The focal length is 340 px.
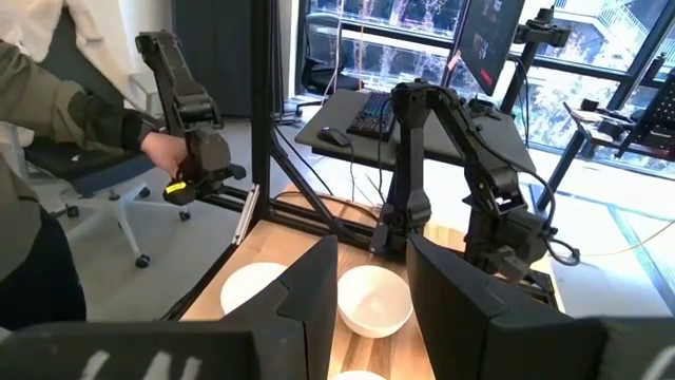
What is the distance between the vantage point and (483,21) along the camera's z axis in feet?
3.834

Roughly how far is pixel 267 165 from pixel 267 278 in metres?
0.278

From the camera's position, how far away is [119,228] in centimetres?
202.6

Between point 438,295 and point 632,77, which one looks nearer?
point 438,295

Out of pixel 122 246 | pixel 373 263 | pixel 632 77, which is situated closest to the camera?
pixel 373 263

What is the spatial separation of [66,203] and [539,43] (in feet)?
8.493

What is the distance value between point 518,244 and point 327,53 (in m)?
3.664

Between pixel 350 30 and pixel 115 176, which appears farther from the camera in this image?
pixel 350 30

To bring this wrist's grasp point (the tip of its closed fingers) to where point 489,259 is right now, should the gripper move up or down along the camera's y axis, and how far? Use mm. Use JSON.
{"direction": "down", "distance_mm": 107}

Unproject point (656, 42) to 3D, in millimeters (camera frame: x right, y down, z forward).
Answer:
(2992, -1408, 3232)

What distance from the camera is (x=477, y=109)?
1.461 metres

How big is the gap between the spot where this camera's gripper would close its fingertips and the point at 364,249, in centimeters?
79.3

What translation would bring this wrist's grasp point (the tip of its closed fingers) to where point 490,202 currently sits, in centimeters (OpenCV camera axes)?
(24.1, 0.2, 47.1)

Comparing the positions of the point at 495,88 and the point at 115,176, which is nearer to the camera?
the point at 495,88

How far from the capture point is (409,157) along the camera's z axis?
720 millimetres

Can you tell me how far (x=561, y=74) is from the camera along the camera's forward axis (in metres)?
3.606

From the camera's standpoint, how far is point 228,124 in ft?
11.456

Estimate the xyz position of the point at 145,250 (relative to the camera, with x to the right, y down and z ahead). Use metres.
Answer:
(-1.122, 0.342, 1.916)

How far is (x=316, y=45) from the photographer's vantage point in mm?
3794

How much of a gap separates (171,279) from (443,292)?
1995mm

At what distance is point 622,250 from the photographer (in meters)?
2.581

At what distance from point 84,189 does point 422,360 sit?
159.6cm

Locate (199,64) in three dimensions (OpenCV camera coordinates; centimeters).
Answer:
(-135.7, -118.4, 320.6)

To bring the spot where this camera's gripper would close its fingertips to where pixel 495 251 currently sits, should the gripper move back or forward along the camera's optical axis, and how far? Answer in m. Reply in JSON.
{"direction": "forward", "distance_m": 0.507}

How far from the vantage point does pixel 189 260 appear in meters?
1.911

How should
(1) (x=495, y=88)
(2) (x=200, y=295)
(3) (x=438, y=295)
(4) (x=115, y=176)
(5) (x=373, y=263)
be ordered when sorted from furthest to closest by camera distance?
(4) (x=115, y=176)
(1) (x=495, y=88)
(5) (x=373, y=263)
(2) (x=200, y=295)
(3) (x=438, y=295)

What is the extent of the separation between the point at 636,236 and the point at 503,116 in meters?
2.249
